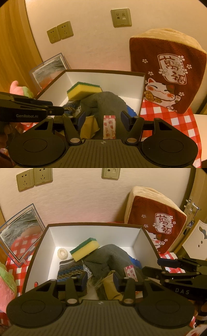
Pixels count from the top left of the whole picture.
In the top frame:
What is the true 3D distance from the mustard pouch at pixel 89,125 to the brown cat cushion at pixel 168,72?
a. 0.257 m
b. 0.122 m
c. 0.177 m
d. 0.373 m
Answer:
a
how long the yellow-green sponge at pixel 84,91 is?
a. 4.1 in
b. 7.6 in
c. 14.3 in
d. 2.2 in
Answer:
a
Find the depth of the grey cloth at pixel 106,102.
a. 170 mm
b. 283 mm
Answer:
b
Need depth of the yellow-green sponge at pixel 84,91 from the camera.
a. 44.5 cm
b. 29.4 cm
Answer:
b
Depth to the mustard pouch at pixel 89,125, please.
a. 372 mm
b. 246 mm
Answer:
b
